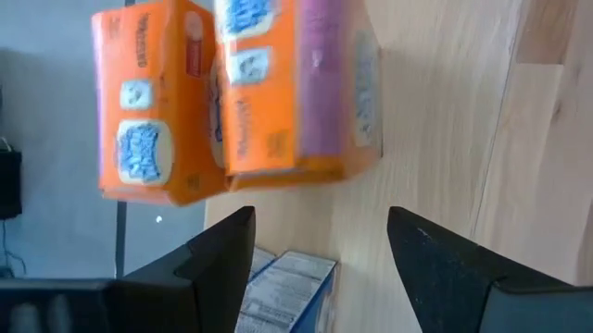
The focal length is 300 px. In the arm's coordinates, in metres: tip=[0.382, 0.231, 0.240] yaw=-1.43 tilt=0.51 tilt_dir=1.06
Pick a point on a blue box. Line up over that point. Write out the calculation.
Blue box: at (282, 291)
Going straight down, the gripper lands at: (374, 191)
Offset right in the image ≈ -0.040 m
Offset up in the image ≈ -0.052 m
Image right, in the arm's axes = (cos(yaw), sin(yaw)) = (cos(-1.43), sin(-1.43)) = (0.140, -0.990)
Image up, in the arm's axes = (-sin(yaw), cos(yaw)) = (0.990, 0.140)
Move = offset right · image right + offset up · image up = -0.040 · (0.140, -0.990) + (-0.052) · (0.990, 0.140) = (-0.057, 0.032) m
New position = tip + move = (0.382, 0.231) + (-0.057, 0.032) = (0.325, 0.263) m
Distance to move = √((-0.057)² + 0.032²) = 0.065 m
Lined up before the move (within 0.02 m)? 0.065 ≥ 0.02, so no
